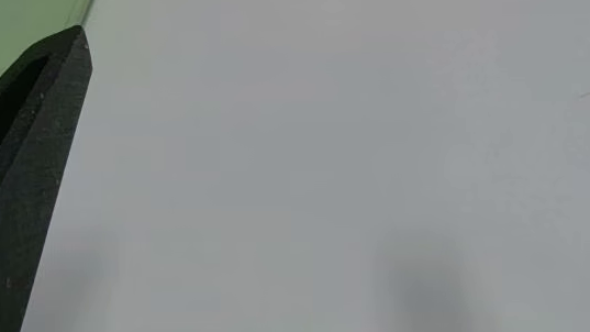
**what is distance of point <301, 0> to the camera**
12.0 in.

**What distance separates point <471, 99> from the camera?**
10.5 in.

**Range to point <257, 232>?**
9.0 in.

